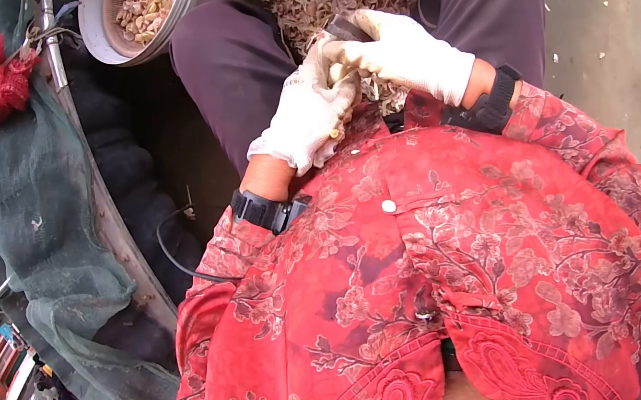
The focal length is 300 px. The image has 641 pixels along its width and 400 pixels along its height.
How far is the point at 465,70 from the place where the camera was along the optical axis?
0.685 feet

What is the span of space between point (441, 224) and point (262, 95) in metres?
0.245

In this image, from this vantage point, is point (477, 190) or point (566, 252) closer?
point (566, 252)

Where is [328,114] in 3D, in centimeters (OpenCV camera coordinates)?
(0.7, -8.4, 28.1)

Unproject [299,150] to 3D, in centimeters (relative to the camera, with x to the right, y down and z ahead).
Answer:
(-2.0, -4.8, 28.0)

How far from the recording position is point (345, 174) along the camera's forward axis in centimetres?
23.9

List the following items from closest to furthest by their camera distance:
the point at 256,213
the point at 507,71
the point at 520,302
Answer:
the point at 520,302 < the point at 507,71 < the point at 256,213

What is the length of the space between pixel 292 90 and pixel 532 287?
26.8cm

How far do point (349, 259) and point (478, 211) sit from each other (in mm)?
94

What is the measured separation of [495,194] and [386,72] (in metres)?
0.143

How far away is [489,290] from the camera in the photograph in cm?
15.3

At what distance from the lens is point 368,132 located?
1.030 ft

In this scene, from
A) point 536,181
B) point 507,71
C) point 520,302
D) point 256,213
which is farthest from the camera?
point 256,213

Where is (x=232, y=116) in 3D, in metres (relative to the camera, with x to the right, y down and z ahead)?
(-0.109, -0.099, 0.338)

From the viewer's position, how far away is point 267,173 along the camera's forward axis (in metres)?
0.285

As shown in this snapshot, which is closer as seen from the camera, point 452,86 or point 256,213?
point 452,86

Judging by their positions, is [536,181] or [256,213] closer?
[536,181]

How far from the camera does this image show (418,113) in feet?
1.049

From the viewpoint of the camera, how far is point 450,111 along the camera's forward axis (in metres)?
0.272

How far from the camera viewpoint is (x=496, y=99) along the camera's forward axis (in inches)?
8.13

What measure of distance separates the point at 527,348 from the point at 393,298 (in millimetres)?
91

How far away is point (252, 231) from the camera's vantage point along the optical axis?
0.296 m

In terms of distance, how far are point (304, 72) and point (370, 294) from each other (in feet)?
0.709
